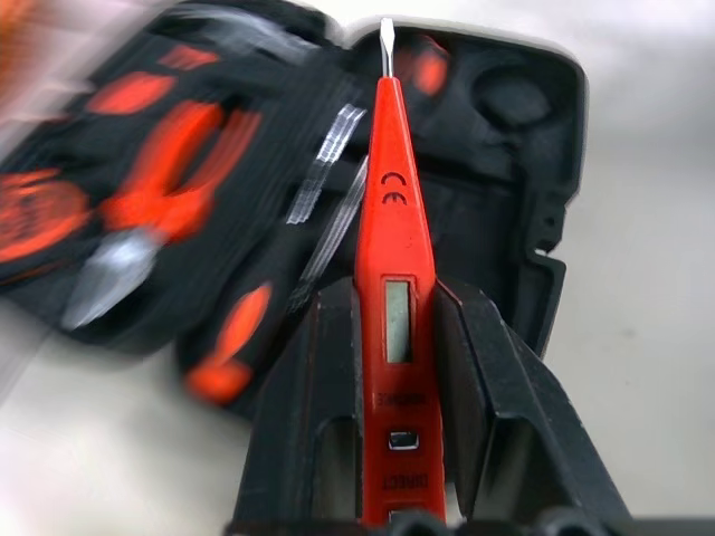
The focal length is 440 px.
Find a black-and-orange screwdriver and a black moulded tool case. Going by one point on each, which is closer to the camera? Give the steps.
Black-and-orange screwdriver: pixel (396, 279), depth ≈ 8.8 cm
Black moulded tool case: pixel (497, 136), depth ≈ 22.5 cm
Depths: 8.8 < 22.5
Closer: black-and-orange screwdriver
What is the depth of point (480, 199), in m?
0.21
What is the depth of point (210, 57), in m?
0.26
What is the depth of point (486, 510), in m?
0.07
